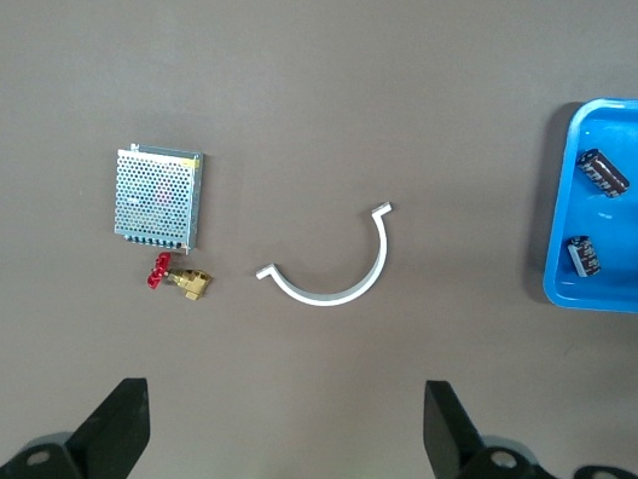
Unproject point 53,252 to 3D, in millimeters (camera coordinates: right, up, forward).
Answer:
(-372, -18, 650)

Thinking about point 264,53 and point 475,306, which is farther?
point 475,306

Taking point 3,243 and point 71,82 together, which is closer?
point 71,82

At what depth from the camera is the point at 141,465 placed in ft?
2.370

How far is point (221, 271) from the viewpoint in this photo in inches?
25.48

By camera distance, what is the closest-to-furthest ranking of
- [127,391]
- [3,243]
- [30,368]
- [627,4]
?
[127,391], [627,4], [3,243], [30,368]

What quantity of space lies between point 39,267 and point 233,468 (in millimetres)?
412

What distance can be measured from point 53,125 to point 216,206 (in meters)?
0.240

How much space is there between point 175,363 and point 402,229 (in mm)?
378

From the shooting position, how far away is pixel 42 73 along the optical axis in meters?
0.595

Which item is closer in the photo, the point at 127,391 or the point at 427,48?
the point at 127,391

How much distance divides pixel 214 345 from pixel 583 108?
22.35 inches

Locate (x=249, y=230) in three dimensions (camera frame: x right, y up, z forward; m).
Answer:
(-0.094, 0.012, 0.633)

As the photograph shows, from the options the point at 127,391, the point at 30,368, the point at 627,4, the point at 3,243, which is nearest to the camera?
the point at 127,391

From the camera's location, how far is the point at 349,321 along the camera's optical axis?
2.150ft

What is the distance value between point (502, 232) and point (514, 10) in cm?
27.5

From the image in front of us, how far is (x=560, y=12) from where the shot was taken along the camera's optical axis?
55.5cm

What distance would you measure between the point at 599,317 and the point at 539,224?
0.526 ft

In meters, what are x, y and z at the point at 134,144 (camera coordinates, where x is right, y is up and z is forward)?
(-0.243, 0.125, 0.611)

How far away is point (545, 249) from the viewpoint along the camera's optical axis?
0.623 metres

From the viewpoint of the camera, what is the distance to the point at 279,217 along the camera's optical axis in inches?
24.67

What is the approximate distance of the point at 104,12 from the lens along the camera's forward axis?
0.575 meters

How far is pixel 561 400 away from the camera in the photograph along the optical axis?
2.204 ft
